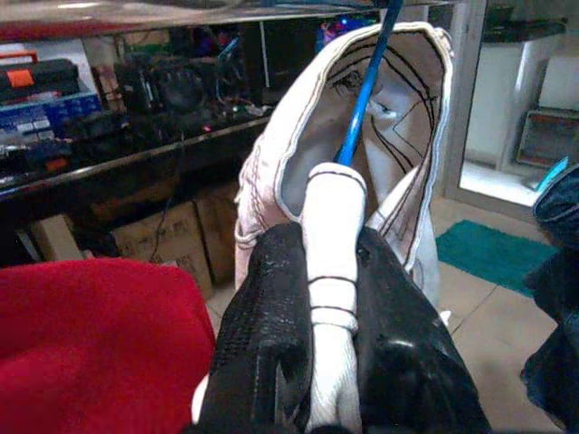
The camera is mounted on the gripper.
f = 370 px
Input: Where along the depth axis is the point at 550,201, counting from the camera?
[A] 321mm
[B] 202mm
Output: [A] 321mm
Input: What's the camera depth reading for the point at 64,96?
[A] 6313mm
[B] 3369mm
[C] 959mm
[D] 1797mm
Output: [C] 959mm
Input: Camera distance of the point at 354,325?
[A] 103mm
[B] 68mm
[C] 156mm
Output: [B] 68mm
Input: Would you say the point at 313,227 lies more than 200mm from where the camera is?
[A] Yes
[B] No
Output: [B] No
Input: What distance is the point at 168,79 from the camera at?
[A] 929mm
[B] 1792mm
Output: [A] 929mm
